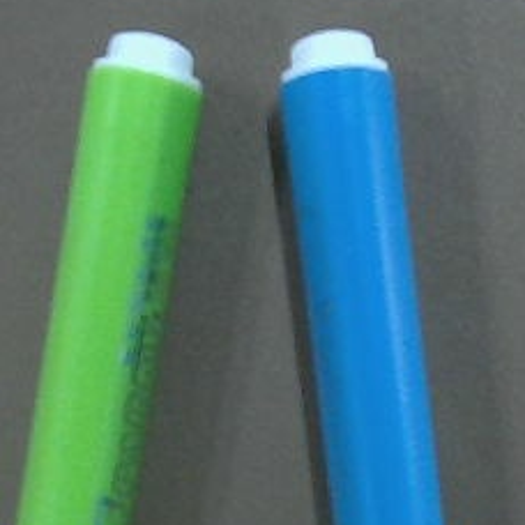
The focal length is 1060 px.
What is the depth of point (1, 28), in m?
0.16
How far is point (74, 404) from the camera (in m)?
0.15
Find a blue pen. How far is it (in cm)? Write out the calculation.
Location: (344, 150)
Endpoints: (328, 466), (433, 454)
Span in the image = √((433 − 328)² + (466 − 454)²) = 106 px
True span ≈ 1.4 cm
Depth = focal length × true span / span in the image = 1060 × 1.4 / 106 = 14.0 cm
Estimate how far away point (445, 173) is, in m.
0.16
